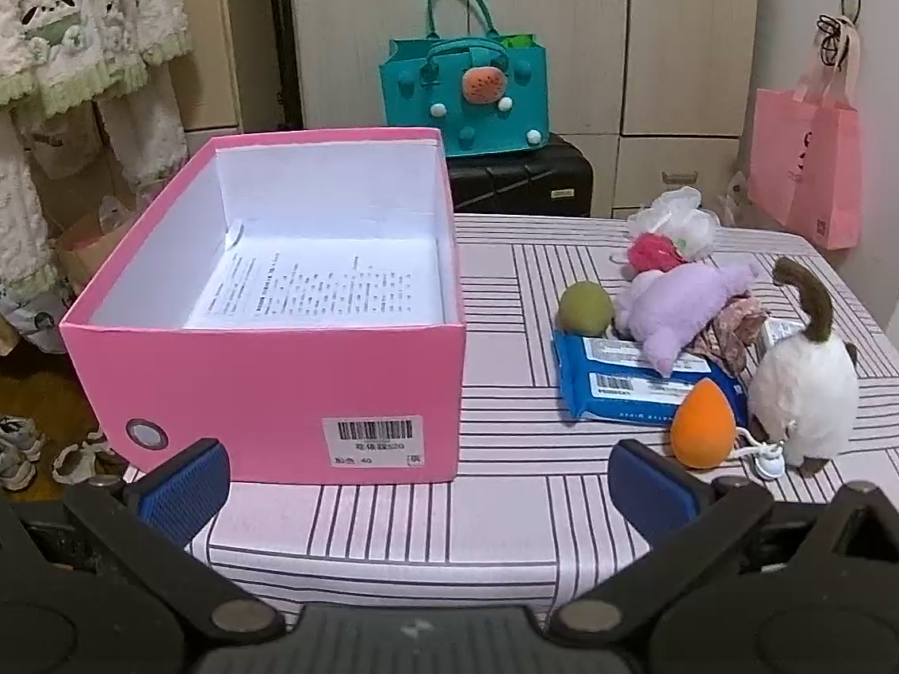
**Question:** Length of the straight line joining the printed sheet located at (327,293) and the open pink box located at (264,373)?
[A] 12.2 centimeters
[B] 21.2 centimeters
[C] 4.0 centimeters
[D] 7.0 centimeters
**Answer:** B

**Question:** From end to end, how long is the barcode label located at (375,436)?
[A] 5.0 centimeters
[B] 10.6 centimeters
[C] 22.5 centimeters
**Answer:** A

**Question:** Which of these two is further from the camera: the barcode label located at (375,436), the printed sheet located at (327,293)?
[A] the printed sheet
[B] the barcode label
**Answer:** A

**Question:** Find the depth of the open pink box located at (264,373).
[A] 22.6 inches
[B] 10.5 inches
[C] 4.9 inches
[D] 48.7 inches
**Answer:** B

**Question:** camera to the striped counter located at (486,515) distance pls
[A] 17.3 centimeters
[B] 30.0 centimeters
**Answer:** B

